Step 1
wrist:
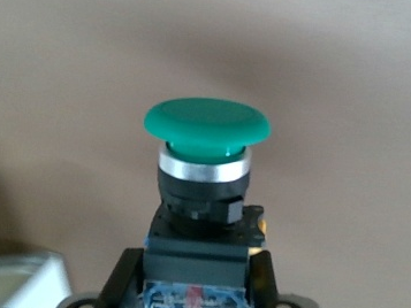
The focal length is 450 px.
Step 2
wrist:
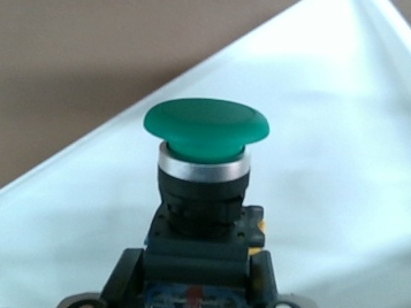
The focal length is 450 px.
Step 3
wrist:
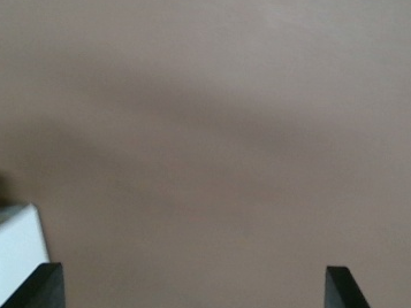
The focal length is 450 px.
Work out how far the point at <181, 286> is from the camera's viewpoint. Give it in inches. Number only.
22.9
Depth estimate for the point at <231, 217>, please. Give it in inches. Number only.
21.8
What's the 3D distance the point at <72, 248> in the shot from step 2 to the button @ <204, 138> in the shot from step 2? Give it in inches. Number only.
9.4
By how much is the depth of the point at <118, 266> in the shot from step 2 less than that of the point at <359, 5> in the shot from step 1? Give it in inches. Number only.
5.6
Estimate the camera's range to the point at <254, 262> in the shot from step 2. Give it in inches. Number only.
5.8
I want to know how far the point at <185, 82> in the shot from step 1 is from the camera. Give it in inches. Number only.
13.1
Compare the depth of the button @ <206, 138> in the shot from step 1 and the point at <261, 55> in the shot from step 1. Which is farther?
point at <261, 55> in the shot from step 1
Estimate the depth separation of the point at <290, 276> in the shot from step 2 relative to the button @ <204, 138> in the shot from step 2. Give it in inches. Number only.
7.5
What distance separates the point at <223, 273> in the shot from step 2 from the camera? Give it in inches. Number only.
5.4
